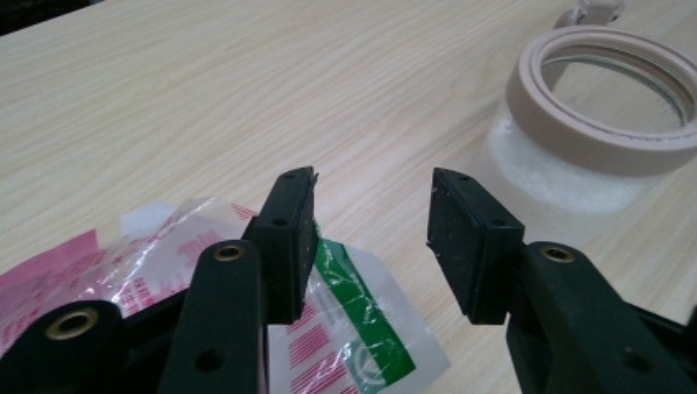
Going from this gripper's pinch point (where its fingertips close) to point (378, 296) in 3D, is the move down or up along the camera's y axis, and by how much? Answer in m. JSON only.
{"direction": "down", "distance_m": 0.037}

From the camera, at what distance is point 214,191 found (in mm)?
235

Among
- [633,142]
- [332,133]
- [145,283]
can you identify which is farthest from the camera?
[332,133]

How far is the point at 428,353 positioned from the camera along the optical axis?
0.123 meters

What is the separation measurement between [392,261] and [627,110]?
0.470 feet

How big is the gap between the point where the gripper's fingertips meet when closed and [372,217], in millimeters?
110

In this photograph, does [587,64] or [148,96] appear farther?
[148,96]

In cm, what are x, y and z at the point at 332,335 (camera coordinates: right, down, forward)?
(-0.6, 5.2, 13.3)

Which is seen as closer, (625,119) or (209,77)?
(625,119)

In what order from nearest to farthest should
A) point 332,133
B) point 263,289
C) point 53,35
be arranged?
point 263,289
point 332,133
point 53,35

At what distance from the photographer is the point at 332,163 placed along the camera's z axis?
246 mm

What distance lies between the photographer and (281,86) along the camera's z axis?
11.50 inches

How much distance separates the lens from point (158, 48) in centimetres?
32.8

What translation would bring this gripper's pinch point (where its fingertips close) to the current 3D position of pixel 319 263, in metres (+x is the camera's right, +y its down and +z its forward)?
(-0.022, 0.026, 0.039)

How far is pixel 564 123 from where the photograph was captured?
135 mm

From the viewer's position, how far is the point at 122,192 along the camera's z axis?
0.236 m

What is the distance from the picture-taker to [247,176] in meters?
0.241

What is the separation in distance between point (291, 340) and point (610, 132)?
0.143m

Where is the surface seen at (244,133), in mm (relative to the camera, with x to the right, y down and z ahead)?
(-77, -47, 263)

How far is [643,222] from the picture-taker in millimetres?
213

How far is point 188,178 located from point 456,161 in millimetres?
183

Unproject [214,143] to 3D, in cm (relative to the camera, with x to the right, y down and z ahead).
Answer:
(-9.7, -3.9, 25.9)

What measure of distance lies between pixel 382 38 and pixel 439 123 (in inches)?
4.56

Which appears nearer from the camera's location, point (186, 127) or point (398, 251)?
point (398, 251)

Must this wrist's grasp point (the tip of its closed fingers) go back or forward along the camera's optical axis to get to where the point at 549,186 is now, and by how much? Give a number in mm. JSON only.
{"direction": "forward", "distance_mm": 48}

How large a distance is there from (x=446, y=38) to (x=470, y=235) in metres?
0.292

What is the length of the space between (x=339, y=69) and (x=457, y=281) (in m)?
0.251
